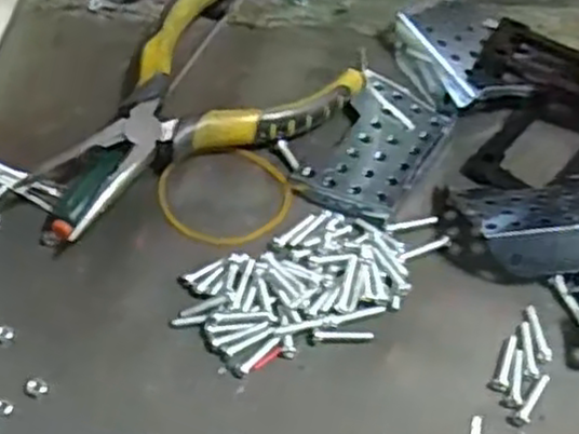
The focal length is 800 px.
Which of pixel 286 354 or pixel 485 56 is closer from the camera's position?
pixel 286 354

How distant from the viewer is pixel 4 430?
0.28 m

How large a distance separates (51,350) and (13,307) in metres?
0.03

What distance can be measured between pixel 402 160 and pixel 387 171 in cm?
1.0

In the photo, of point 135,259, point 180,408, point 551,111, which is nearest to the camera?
point 180,408

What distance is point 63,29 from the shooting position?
0.40 m

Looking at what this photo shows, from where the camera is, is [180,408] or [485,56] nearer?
[180,408]

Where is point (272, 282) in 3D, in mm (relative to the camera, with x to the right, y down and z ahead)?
(-7, 26, 315)

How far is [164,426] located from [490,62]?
223 millimetres

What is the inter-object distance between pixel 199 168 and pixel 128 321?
3.18 inches

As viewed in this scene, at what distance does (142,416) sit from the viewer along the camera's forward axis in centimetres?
29.0

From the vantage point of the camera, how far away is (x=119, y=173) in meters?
0.33

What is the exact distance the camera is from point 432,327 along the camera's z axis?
1.030 feet

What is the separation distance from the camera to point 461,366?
1.005 ft

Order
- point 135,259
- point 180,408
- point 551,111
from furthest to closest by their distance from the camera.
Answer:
point 551,111, point 135,259, point 180,408

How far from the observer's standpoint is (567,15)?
41.6cm

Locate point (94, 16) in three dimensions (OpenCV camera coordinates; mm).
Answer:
(-98, -100, 400)

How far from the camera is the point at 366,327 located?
311 millimetres

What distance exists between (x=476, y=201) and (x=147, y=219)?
139 millimetres

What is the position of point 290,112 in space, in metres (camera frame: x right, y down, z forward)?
(0.000, -0.045, 0.352)

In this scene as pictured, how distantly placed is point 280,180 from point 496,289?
0.329ft

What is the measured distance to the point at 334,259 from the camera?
0.32 meters

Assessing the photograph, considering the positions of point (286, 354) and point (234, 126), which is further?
point (234, 126)
